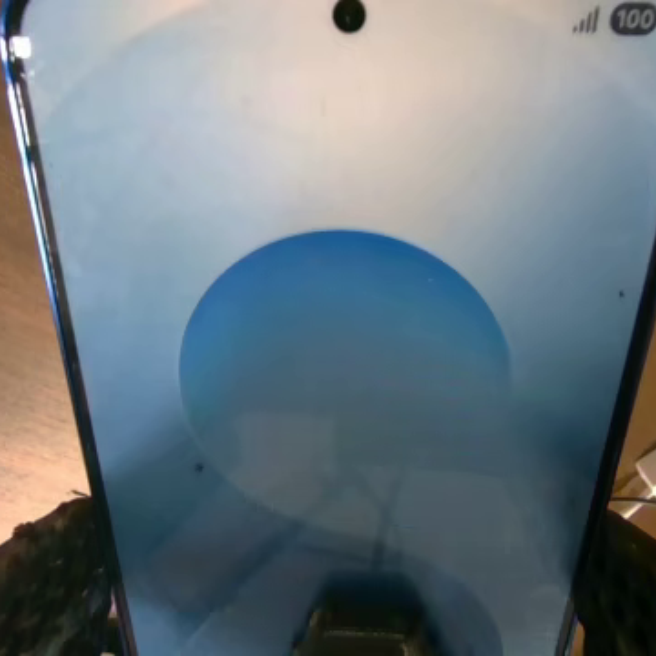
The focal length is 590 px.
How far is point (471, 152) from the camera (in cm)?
6.5
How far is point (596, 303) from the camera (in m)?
0.071
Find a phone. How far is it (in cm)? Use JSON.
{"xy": [358, 184], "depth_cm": 6.7}
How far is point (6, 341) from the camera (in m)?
0.258
